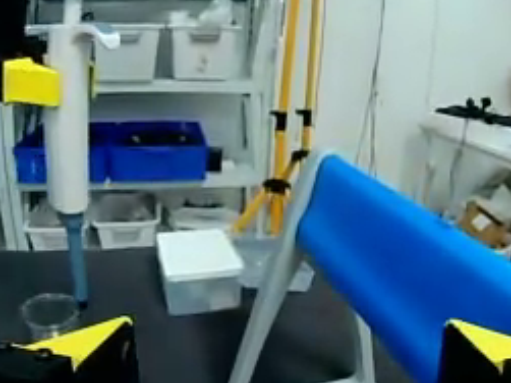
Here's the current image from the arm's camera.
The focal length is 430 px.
Looking at the white box near (198, 259), how wide is it?
Answer:
Approximately 0.106m.
